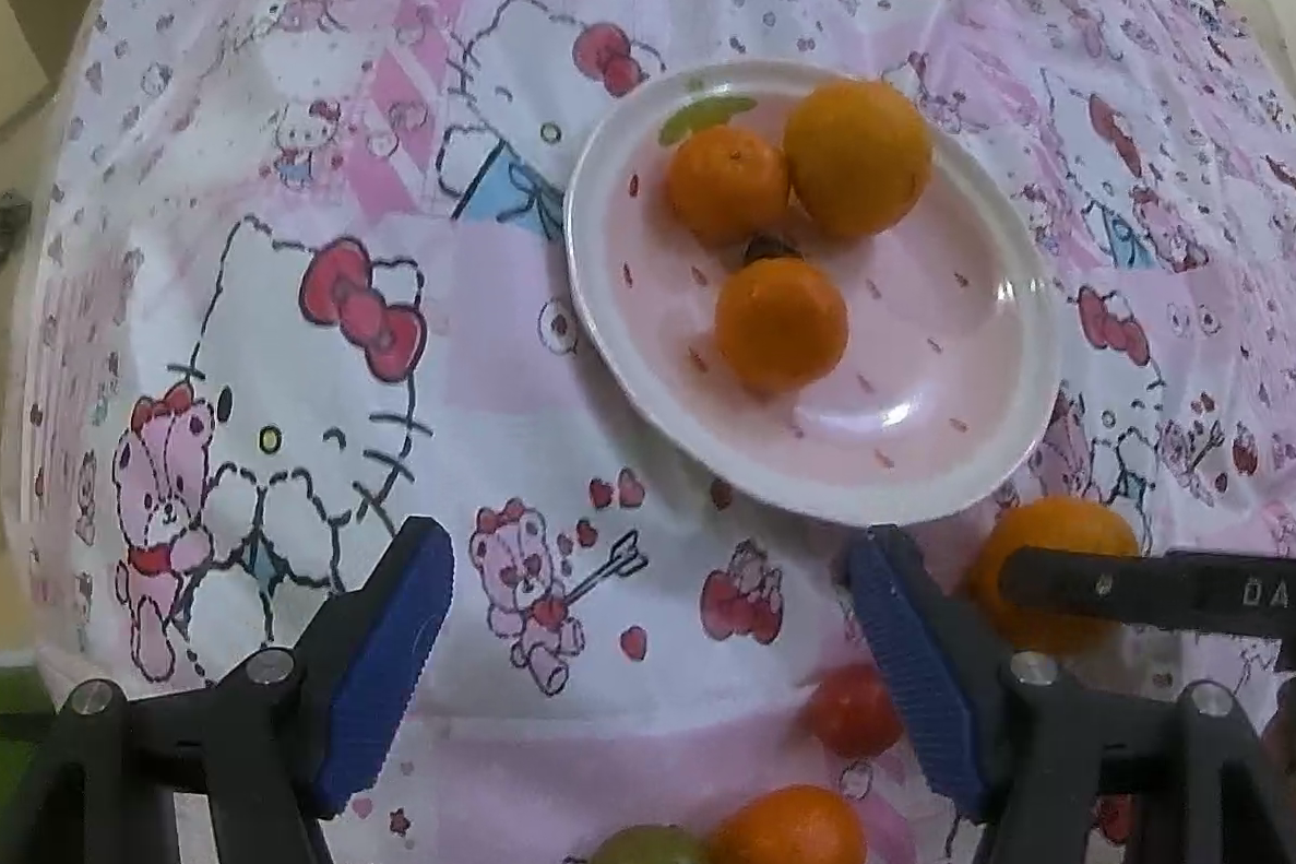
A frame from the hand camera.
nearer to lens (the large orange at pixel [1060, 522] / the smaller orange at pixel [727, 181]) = large orange
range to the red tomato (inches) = 6.8
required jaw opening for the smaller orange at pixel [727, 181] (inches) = 1.8
